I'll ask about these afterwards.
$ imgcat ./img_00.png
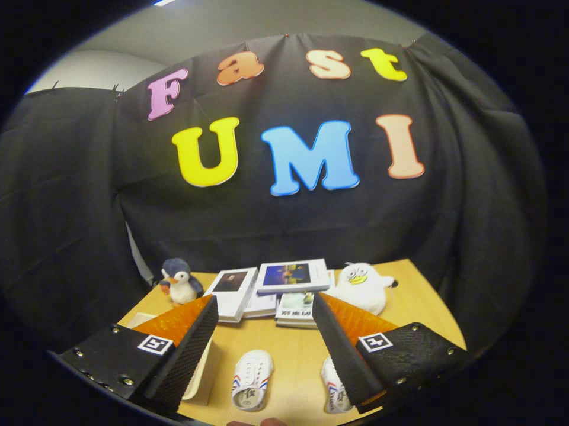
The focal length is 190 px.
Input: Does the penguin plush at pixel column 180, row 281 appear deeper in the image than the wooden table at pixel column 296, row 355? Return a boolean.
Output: true
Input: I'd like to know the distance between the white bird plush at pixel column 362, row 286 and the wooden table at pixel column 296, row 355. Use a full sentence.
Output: The direct distance between the white bird plush at pixel column 362, row 286 and the wooden table at pixel column 296, row 355 works out to 266 millimeters.
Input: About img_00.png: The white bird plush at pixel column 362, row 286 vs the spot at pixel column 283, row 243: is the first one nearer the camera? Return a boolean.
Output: true
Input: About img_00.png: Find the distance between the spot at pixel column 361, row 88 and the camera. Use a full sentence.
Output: Relative to the camera, the spot at pixel column 361, row 88 sits at a depth of 578 millimeters.
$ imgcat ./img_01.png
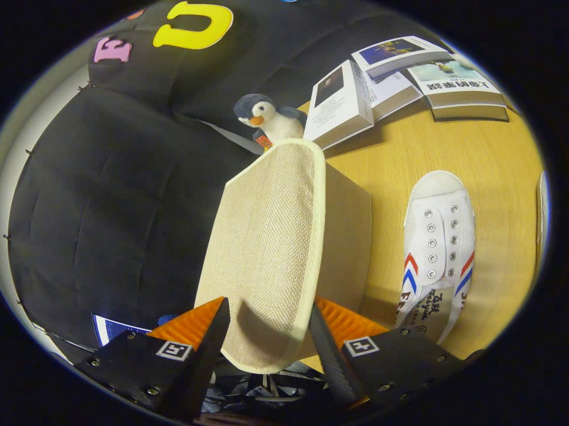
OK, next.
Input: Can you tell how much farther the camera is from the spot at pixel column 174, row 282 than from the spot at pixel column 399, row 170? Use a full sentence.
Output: The spot at pixel column 174, row 282 is more remote from the camera than the spot at pixel column 399, row 170 by 555 millimeters.
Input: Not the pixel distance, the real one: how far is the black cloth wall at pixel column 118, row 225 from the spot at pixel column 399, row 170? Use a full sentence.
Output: The straight-line distance between the black cloth wall at pixel column 118, row 225 and the spot at pixel column 399, row 170 is 1043 millimeters.
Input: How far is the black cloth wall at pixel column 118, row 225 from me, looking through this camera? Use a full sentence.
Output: Along the camera's viewing axis, the black cloth wall at pixel column 118, row 225 is 664 millimeters out.
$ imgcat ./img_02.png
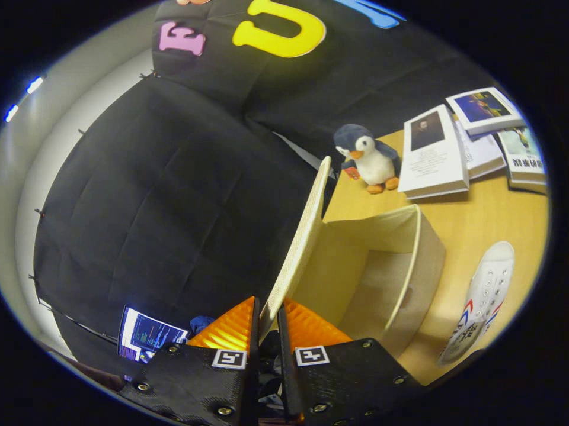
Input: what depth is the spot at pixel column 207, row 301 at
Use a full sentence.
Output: The spot at pixel column 207, row 301 lies at roughly 844 millimeters from the camera.
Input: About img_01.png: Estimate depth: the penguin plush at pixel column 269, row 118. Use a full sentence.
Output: The camera sees the penguin plush at pixel column 269, row 118 at a depth of 412 millimeters.
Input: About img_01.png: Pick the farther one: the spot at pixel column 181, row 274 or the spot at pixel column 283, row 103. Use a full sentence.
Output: From the camera's viewpoint, the farther of the spot at pixel column 181, row 274 and the spot at pixel column 283, row 103 is the spot at pixel column 181, row 274.
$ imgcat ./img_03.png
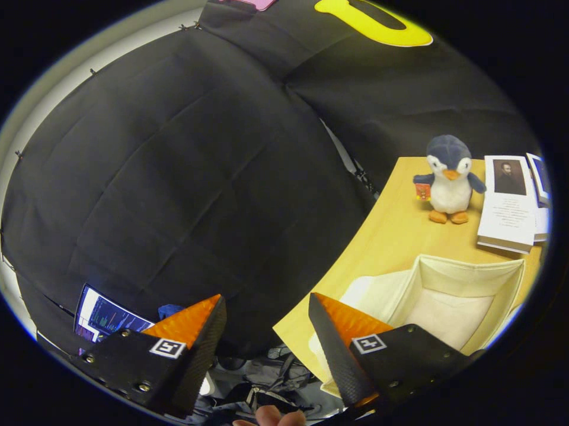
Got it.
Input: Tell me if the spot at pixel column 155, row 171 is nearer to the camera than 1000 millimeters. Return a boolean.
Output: true
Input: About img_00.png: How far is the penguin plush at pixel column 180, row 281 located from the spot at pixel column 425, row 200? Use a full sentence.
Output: The distance from the penguin plush at pixel column 180, row 281 to the spot at pixel column 425, row 200 is 994 millimeters.
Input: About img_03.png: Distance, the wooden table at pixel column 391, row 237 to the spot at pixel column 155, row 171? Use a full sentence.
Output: A straight line from the wooden table at pixel column 391, row 237 to the spot at pixel column 155, row 171 would be 778 millimeters long.
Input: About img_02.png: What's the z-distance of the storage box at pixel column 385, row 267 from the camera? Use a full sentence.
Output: As far as I can tell, the storage box at pixel column 385, row 267 is 353 millimeters from the camera.
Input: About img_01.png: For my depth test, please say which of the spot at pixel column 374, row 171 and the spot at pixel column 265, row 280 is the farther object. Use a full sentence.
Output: Between the spot at pixel column 374, row 171 and the spot at pixel column 265, row 280, the more distant from the lens is the spot at pixel column 374, row 171.
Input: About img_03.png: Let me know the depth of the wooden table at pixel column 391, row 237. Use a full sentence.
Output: The wooden table at pixel column 391, row 237 appears at a camera distance of 458 millimeters.
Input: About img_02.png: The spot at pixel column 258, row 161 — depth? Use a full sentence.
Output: The spot at pixel column 258, row 161 lies at roughly 978 millimeters from the camera.
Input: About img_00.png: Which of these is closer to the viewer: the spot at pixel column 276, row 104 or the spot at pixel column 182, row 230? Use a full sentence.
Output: Measured from the camera, the closer of the spot at pixel column 276, row 104 and the spot at pixel column 182, row 230 is the spot at pixel column 276, row 104.
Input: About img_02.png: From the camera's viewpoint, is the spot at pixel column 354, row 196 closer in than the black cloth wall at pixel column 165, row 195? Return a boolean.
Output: true
